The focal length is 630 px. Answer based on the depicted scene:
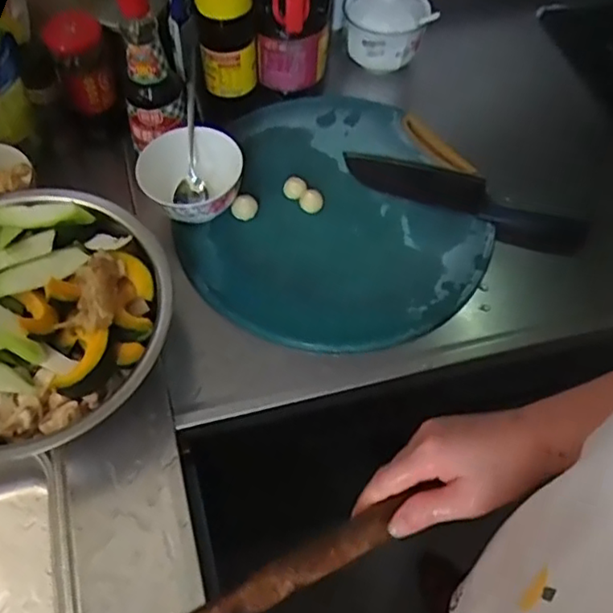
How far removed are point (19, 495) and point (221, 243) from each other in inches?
13.88

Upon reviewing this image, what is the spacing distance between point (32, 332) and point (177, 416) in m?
0.153

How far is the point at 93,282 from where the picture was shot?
1.826ft

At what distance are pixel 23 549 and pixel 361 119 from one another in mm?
618

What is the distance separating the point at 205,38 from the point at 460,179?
327 millimetres

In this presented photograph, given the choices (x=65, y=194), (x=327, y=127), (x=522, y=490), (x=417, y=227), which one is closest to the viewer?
(x=522, y=490)

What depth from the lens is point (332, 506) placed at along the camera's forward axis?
104.1 centimetres

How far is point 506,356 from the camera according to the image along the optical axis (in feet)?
2.130

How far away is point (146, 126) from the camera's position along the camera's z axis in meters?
0.681

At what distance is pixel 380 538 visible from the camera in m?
0.440

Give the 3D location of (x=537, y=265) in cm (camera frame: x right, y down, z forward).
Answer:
(24.7, -4.4, 68.6)

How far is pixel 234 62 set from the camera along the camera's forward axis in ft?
2.333

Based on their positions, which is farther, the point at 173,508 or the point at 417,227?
the point at 417,227

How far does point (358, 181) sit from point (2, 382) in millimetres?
433

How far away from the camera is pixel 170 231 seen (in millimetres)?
705

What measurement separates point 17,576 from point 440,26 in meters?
0.783

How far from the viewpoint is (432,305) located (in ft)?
2.141

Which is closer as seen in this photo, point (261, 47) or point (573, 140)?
point (261, 47)

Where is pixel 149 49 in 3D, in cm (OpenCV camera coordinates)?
(-15.8, -25.7, 62.3)

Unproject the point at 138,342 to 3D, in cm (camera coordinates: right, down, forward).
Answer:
(-15.3, 3.3, 56.3)

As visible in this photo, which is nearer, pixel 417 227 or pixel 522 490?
pixel 522 490

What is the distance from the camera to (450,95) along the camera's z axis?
2.761ft

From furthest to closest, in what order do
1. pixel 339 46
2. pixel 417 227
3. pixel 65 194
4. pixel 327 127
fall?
pixel 339 46
pixel 327 127
pixel 417 227
pixel 65 194
